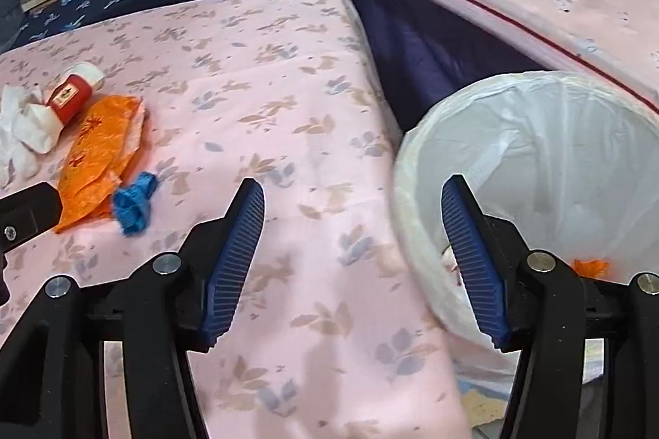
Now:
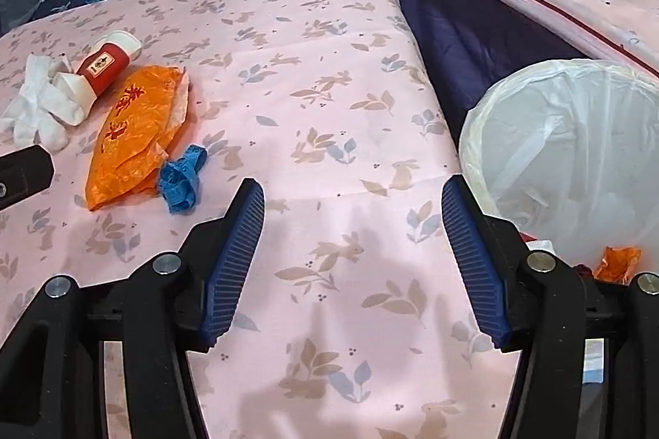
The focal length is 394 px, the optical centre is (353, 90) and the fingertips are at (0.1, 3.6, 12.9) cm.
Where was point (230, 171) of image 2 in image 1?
[178, 195]
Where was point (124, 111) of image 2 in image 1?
[85, 140]
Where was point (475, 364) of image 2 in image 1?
[398, 387]
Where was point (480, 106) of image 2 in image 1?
[419, 127]
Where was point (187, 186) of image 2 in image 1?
[137, 210]
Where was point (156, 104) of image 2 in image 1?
[112, 133]
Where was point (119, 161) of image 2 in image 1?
[78, 187]
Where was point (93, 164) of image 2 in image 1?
[58, 189]
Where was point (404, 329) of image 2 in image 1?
[330, 349]
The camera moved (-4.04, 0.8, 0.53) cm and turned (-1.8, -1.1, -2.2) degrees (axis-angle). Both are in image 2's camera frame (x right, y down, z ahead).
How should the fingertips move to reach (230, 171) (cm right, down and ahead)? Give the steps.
Match in image 1: (178, 195)
Lens distortion: too large to triangulate
Estimated depth ≈ 26.3 cm
Right of the camera ≈ -8.6 cm
Down from the camera ≈ 5.7 cm
From the fingertips = (right, down, depth) - fingertips = (-8.6, 5.7, 26.3) - (0.1, 3.6, 12.9) = (-8.7, 2.1, 13.4) cm
If I closed now, would that point be between the fingertips? no
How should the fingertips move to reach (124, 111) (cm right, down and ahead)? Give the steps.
Match in image 1: (85, 140)
Lens distortion: too large to triangulate
Estimated depth ≈ 27.2 cm
Right of the camera ≈ -18.0 cm
Down from the camera ≈ 1.7 cm
From the fingertips = (right, down, depth) - fingertips = (-18.0, 1.7, 27.2) - (0.1, 3.6, 12.9) = (-18.1, -1.9, 14.3) cm
If I closed now, would that point be between the fingertips? no
